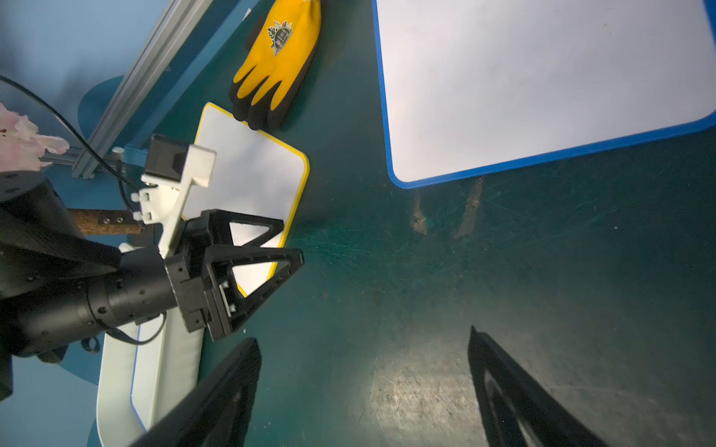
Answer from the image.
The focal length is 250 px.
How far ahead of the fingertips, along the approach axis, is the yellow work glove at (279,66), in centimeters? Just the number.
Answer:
29.4
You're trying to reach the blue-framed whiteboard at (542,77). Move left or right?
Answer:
right
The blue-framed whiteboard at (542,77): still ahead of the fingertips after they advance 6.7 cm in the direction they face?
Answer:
yes
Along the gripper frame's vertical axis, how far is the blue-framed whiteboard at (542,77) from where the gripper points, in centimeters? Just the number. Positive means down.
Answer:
-8.9
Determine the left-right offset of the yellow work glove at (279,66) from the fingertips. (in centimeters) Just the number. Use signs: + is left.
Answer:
10.1
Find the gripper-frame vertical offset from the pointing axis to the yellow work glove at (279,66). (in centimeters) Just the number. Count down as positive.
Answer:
-10.0
